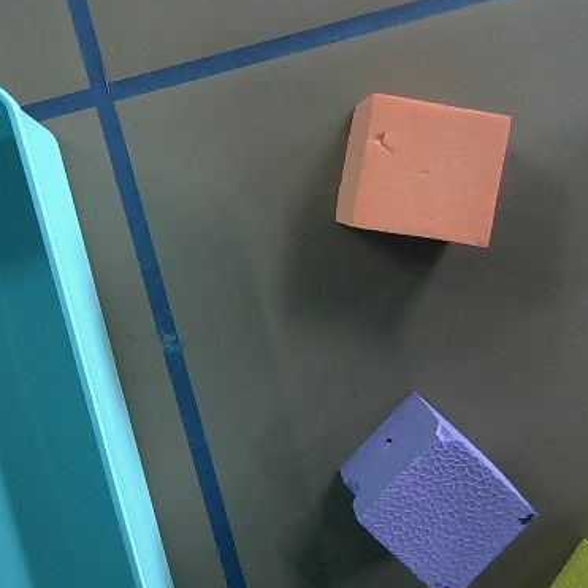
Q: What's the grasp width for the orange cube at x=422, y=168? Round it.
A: Around 7 cm, I'd say.
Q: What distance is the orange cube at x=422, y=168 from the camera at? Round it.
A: 33 cm or so.
